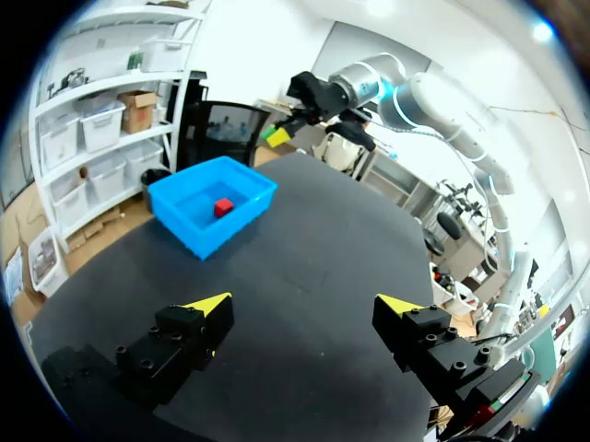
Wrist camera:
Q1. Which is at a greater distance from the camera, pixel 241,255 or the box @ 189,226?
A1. pixel 241,255

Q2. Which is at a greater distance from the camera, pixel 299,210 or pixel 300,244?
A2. pixel 299,210

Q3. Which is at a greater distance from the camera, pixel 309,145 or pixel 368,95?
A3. pixel 309,145

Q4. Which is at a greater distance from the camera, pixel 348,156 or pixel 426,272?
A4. pixel 348,156

